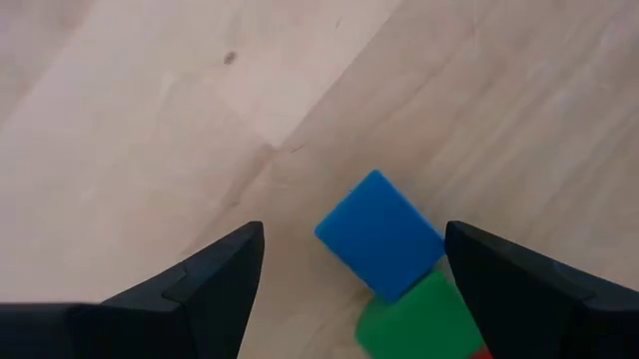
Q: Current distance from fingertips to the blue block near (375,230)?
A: 0.9 cm.
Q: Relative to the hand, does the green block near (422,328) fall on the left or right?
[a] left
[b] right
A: b
